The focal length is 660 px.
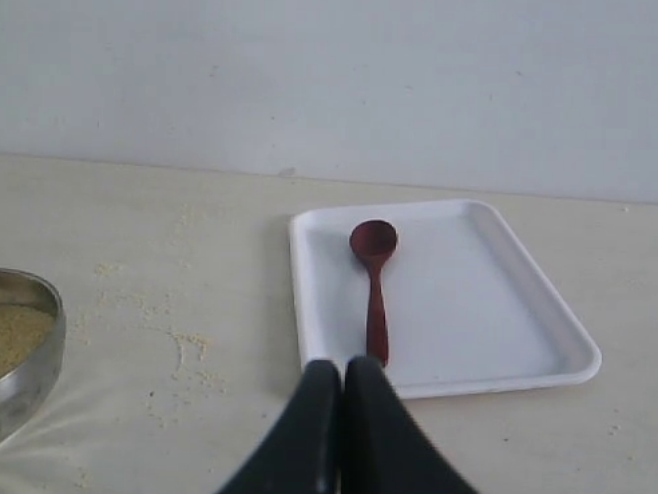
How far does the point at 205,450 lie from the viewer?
38.8 cm

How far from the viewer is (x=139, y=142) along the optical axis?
746 mm

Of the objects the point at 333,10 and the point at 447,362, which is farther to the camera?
the point at 333,10

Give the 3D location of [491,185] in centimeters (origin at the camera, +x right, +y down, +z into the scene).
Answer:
(16.9, -6.4, 67.9)

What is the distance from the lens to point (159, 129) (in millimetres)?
731

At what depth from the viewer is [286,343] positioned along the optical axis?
1.543ft

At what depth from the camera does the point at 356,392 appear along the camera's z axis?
0.332 ft

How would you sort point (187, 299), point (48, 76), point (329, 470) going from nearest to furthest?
point (329, 470)
point (187, 299)
point (48, 76)

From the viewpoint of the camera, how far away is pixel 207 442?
15.47 inches

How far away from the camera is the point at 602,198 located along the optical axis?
2.160 ft

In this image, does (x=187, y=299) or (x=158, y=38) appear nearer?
(x=187, y=299)

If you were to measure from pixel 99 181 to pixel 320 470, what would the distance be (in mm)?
701

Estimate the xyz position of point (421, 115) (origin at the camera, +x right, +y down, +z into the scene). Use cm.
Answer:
(9.3, -13.1, 65.4)

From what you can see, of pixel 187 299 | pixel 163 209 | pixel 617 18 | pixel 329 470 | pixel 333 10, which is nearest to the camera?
pixel 329 470

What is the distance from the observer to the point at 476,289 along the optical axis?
52.4 centimetres

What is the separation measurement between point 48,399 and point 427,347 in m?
0.249

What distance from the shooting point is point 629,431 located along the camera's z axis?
39.1 centimetres

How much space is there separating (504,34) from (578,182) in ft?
0.556

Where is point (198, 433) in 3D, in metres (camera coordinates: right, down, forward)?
(-0.077, 0.111, 0.399)

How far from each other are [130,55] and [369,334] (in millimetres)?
417

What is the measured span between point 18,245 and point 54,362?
260 mm

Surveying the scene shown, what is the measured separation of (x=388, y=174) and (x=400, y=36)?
146 mm

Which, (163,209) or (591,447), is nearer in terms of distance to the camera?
(591,447)
